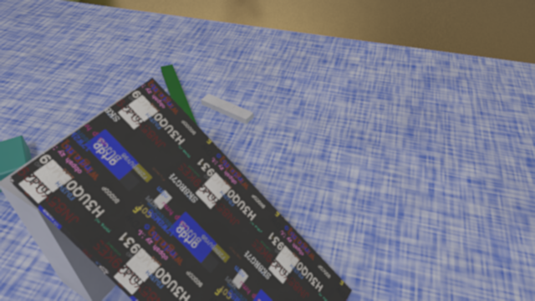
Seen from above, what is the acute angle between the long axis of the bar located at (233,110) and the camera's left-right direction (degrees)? around 34 degrees
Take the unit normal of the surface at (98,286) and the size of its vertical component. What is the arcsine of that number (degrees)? around 0 degrees
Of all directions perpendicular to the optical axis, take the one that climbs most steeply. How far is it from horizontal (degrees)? around 46 degrees
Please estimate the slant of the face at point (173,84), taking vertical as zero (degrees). around 90 degrees
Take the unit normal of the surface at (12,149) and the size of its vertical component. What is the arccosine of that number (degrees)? around 0 degrees
